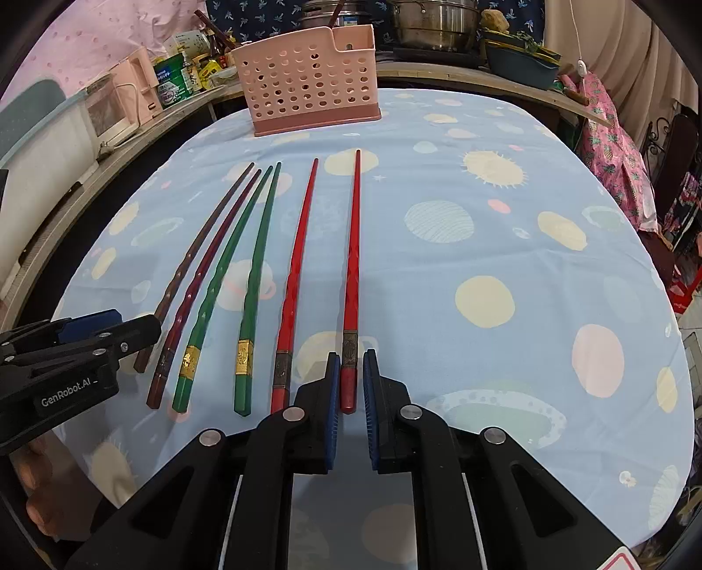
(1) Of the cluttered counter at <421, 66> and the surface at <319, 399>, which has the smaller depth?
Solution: The surface at <319, 399>
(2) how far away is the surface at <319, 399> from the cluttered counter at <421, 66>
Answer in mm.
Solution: 774 mm
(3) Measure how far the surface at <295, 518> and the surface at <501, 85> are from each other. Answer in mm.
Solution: 766 mm
